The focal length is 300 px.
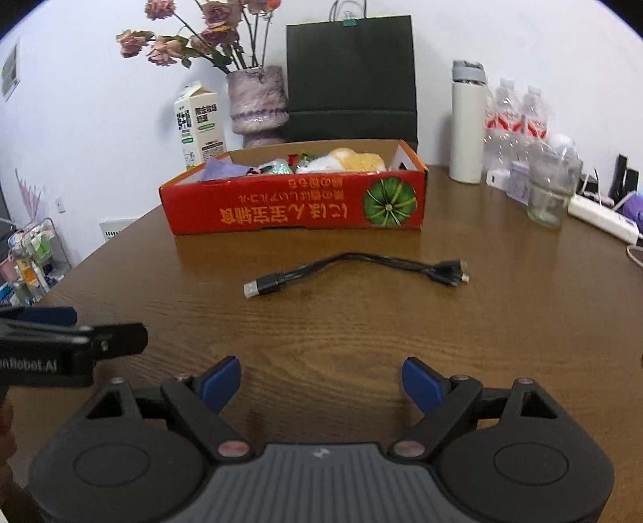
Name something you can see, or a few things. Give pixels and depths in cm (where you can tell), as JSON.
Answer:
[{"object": "white flask", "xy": [466, 121], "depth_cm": 41.6}, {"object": "plush toy", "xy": [350, 161], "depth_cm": 42.5}, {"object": "glass jar", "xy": [551, 197]}, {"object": "black USB cable", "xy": [353, 256]}]

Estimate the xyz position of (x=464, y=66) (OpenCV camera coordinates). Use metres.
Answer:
(0.239, -0.377, 0.358)

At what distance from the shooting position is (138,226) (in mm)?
431

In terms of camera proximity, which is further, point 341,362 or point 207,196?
point 207,196

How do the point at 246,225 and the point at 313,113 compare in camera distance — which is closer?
the point at 246,225

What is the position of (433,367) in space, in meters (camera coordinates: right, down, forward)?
(0.069, 0.049, 0.175)

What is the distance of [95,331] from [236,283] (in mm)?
153

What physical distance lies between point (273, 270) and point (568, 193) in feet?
1.30

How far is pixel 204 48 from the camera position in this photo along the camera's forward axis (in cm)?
43.6

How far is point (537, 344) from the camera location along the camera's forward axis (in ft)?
0.58

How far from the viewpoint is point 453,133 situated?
45.0 cm

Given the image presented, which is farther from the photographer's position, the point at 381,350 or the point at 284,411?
the point at 381,350

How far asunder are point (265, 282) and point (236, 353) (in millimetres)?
71

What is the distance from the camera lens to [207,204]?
0.33m

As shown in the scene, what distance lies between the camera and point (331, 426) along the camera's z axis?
0.489ft

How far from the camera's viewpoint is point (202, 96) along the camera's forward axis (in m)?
0.47

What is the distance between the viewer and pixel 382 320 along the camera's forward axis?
213mm

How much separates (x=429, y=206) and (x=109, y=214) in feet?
3.98
